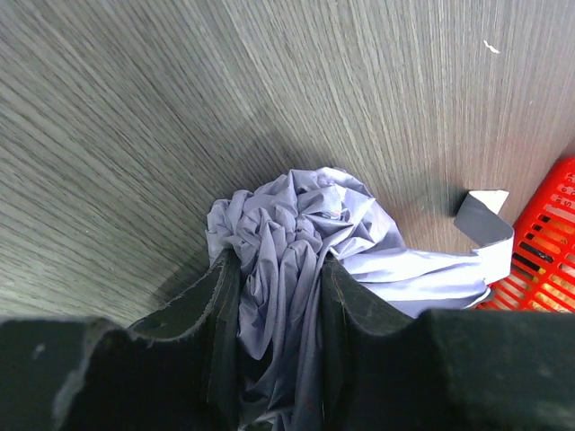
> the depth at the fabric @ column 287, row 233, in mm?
The depth is 134 mm.
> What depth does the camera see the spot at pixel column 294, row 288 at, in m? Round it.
Depth: 0.13 m.
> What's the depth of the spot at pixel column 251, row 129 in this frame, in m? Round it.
0.14 m or so.
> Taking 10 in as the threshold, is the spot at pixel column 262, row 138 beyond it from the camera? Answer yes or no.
no
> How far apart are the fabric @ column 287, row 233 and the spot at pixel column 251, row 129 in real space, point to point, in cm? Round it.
I get 4 cm.
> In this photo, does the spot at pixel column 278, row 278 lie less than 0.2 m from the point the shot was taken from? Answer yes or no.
yes
